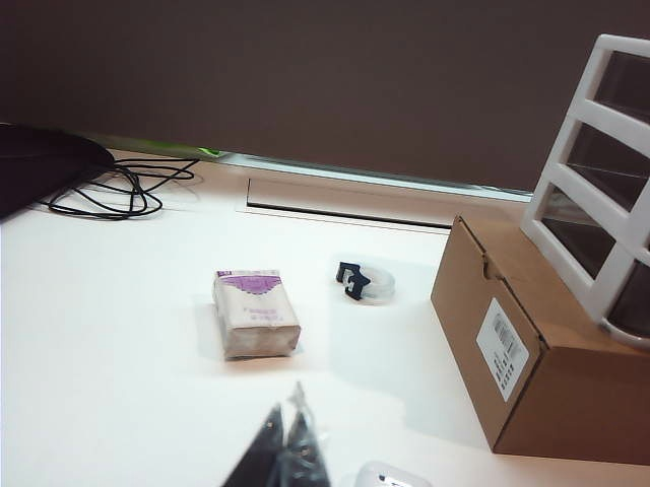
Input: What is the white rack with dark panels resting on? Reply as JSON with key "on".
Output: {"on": "brown cardboard box"}
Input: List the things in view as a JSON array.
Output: ["black cable", "white and purple packet", "clear ring with a dark clip", "cardboard box", "white frame with dark panels", "white rounded object", "dark object at the left edge", "gripper"]
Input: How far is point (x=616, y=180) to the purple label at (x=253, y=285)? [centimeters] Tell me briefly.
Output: Between point (x=616, y=180) and the purple label at (x=253, y=285), the distance is 26.7 cm.
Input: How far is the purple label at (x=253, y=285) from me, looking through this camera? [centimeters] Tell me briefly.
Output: The camera is separated from the purple label at (x=253, y=285) by 36.1 cm.
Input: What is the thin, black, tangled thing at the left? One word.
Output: cable
